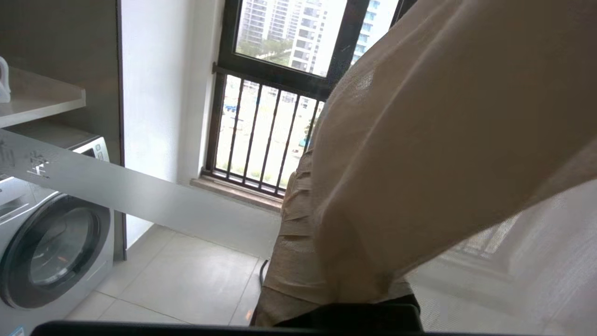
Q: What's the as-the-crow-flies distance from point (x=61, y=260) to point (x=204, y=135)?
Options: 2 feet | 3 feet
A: 3 feet
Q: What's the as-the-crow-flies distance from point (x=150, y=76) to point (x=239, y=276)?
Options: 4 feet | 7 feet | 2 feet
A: 4 feet
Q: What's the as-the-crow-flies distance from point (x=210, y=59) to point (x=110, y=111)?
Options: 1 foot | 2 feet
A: 2 feet
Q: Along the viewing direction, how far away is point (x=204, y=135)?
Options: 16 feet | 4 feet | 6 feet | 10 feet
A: 6 feet
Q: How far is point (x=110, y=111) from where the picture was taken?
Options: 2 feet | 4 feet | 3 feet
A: 4 feet
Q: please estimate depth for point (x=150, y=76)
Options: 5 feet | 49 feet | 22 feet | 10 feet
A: 5 feet
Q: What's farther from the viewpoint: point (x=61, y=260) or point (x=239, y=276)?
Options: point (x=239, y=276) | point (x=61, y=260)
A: point (x=239, y=276)
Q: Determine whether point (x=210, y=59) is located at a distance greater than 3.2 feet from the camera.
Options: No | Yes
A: Yes
